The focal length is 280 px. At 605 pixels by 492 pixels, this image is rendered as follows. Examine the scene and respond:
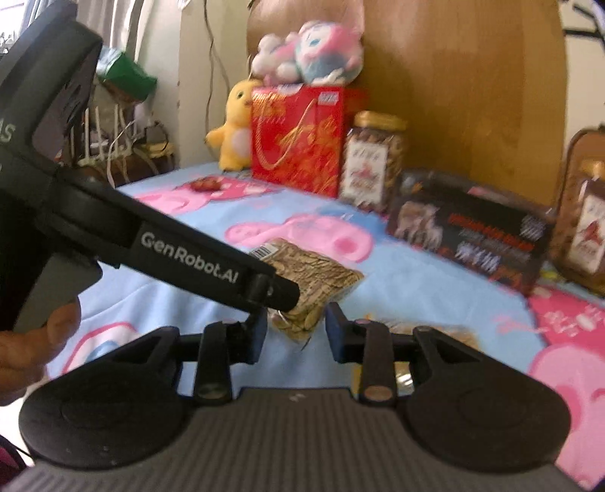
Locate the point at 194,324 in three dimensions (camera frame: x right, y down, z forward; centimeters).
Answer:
(-7.2, 6.0, 19.0)

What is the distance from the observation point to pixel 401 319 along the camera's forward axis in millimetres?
197

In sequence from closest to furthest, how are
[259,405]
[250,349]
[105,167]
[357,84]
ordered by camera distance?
[259,405] < [250,349] < [357,84] < [105,167]

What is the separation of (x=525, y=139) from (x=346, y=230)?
0.368 meters

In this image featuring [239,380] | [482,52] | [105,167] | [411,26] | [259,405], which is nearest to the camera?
[259,405]

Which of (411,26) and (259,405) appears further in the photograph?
(411,26)

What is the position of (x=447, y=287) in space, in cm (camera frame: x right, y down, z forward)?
(14.6, 4.2, 23.7)

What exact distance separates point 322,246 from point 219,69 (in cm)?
73.1

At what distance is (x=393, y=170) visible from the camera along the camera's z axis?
1.322 ft

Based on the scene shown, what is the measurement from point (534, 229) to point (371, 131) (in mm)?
278

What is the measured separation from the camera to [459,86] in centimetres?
38.2

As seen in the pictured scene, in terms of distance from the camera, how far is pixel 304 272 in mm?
175

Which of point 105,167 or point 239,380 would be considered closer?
point 239,380

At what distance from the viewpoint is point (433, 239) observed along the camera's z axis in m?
0.296

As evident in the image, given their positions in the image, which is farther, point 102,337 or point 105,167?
point 105,167

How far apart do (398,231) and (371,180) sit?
0.382 ft

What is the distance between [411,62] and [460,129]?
0.157 metres

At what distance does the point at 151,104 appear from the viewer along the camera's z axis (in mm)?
787

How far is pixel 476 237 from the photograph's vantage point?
10.04 inches

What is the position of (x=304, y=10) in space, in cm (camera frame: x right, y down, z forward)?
(2.6, -55.2, 50.3)

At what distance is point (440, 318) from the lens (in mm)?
198

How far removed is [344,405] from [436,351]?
0.037 metres

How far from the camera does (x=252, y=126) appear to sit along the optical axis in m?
0.539
